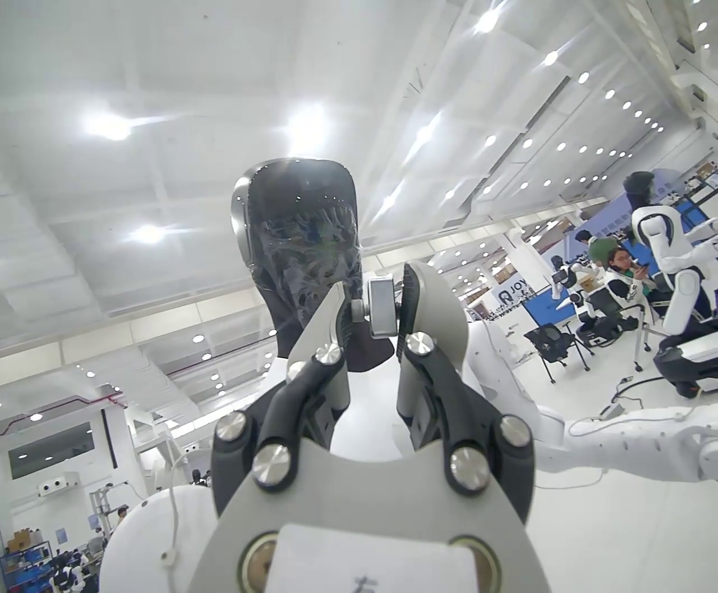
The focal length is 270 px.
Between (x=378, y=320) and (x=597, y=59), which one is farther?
(x=597, y=59)

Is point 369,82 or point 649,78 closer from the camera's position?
point 369,82

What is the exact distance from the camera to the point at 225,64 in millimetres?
2581

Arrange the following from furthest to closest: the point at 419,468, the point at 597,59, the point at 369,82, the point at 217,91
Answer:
the point at 597,59, the point at 369,82, the point at 217,91, the point at 419,468

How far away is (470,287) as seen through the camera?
6.846 m

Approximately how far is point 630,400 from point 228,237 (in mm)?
5312

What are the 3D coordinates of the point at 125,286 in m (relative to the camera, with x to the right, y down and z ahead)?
(-3.783, 0.048, 3.808)

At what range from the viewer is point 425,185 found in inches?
206.77

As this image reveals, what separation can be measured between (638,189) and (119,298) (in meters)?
6.395

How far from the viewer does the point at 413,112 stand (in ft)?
12.899

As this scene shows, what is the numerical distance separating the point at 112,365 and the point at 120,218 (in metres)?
2.587

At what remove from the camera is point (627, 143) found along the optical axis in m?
6.518

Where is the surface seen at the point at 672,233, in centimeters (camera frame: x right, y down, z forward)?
(218.4, -36.6, 186.7)

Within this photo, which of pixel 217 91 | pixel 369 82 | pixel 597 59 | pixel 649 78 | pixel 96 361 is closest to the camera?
pixel 217 91

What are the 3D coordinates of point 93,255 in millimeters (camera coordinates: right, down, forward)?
(-3747, -377, 3246)

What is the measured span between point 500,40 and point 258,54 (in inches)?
128.05

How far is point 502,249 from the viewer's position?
6.722 meters

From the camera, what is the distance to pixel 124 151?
2.686 m

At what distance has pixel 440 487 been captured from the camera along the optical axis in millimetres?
56

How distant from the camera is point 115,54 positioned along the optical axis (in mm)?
2101

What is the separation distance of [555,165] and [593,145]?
102.5 cm

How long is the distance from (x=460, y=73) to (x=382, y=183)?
1.895 meters
